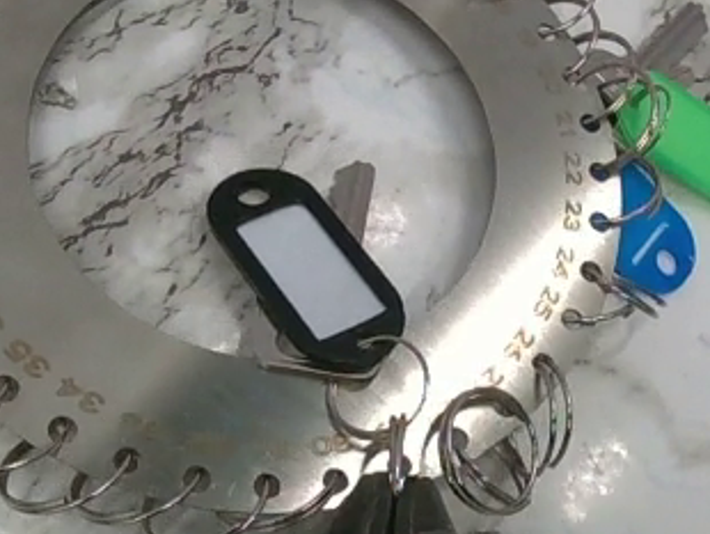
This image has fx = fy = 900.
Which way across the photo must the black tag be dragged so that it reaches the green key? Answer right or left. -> Right
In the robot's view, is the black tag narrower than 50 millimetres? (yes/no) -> Yes
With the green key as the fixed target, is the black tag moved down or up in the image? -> Up
